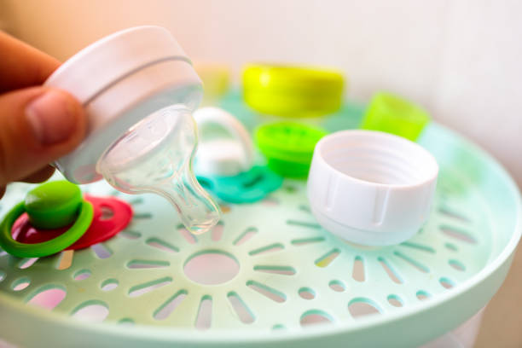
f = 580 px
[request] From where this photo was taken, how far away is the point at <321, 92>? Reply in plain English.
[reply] In this image, the depth of the point at <321, 92> is roughly 24.6 centimeters.
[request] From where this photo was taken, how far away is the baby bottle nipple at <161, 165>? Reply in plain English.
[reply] In this image, the depth of the baby bottle nipple at <161, 165> is roughly 19.9 centimeters.
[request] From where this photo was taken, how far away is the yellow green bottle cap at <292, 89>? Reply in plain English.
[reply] In this image, the depth of the yellow green bottle cap at <292, 89> is roughly 24.5 centimeters.
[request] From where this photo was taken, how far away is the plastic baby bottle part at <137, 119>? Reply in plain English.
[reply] In this image, the depth of the plastic baby bottle part at <137, 119> is roughly 17.1 centimeters.
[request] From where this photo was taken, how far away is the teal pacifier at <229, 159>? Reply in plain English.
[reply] In this image, the depth of the teal pacifier at <229, 159> is roughly 24.1 centimeters.
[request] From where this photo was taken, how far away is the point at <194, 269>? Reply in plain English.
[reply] In this image, the depth of the point at <194, 269> is roughly 20.0 centimeters.
